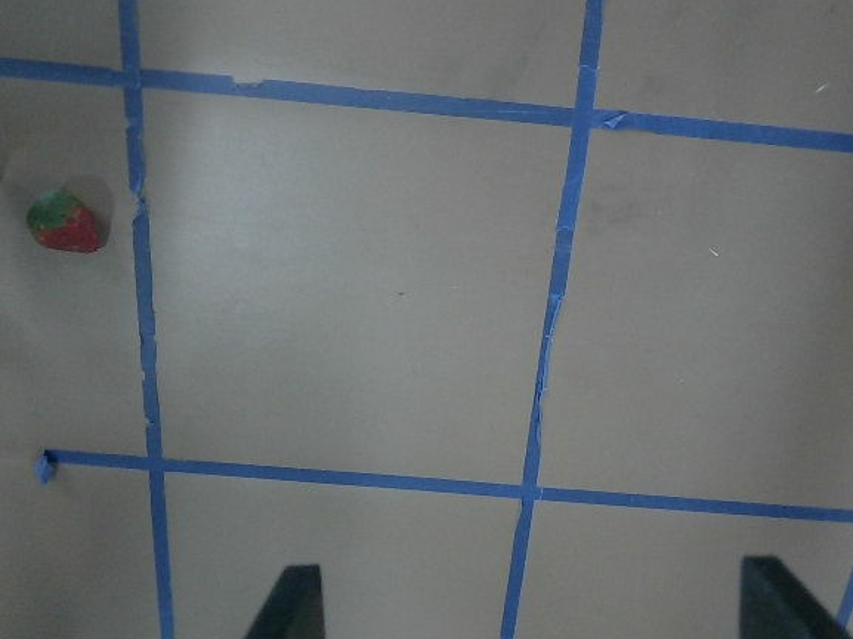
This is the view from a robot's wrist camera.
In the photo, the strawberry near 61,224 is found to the left of the gripper.
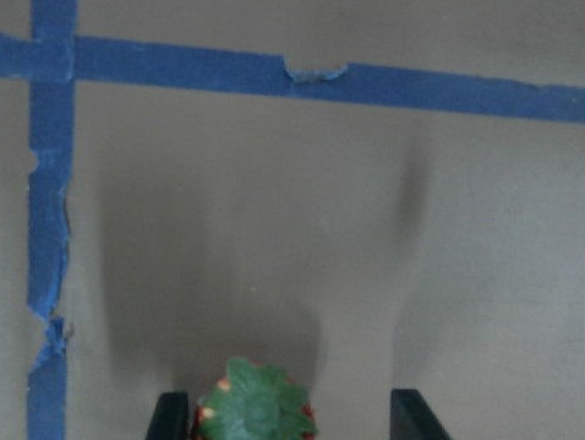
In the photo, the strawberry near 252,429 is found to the left of the gripper.
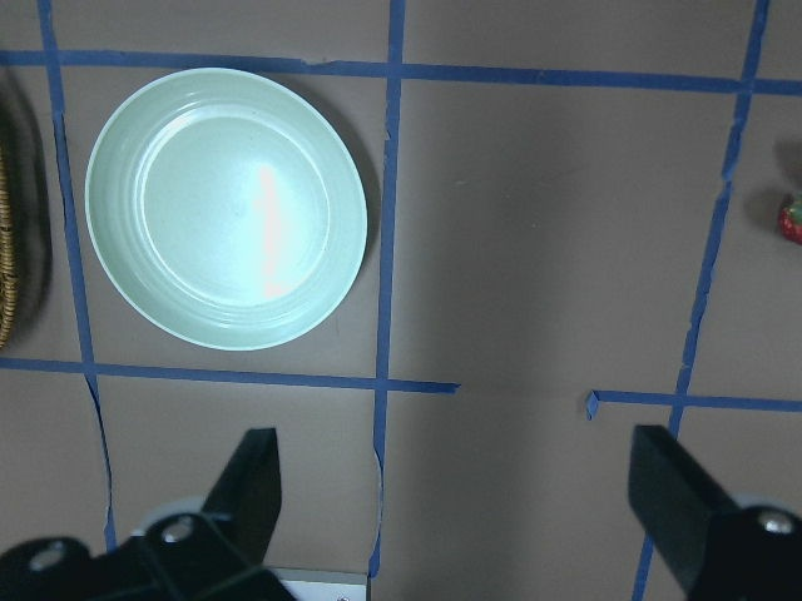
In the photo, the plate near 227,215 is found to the left of the gripper.
